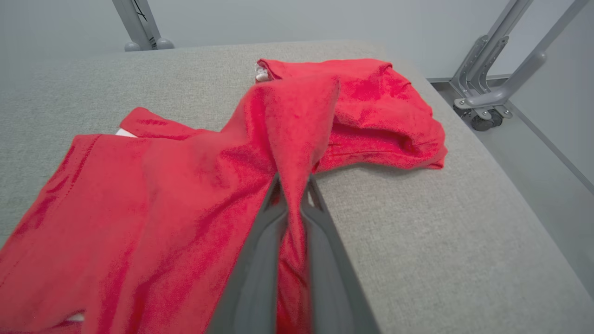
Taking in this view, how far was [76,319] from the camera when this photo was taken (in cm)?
10.4

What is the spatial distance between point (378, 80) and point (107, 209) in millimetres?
249

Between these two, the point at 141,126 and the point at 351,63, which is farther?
the point at 351,63

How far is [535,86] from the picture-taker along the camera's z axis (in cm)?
62.8

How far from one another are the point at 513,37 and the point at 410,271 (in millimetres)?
960

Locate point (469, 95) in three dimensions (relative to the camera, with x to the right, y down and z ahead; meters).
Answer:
(0.590, -0.233, 0.757)

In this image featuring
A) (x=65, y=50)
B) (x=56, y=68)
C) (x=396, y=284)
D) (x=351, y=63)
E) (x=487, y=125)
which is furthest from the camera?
(x=487, y=125)

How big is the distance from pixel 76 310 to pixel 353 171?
7.71 inches

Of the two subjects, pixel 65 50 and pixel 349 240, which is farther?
pixel 65 50

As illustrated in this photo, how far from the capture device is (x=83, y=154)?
0.523 feet

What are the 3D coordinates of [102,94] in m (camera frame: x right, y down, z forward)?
(-0.212, -0.076, 0.241)

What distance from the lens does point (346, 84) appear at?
0.679ft

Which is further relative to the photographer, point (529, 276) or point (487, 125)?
point (487, 125)

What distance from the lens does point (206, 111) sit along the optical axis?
23.1cm

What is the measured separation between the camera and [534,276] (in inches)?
6.20

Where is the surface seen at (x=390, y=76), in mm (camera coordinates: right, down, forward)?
(100, -93, 239)

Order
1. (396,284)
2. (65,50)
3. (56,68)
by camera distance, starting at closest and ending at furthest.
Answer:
1. (396,284)
2. (56,68)
3. (65,50)

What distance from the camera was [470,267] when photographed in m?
0.160

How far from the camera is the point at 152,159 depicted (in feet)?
0.490

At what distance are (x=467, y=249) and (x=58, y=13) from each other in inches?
32.38

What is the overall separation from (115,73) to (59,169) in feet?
0.572

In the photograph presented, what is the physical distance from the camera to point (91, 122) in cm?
21.3

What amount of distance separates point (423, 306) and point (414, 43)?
766 millimetres
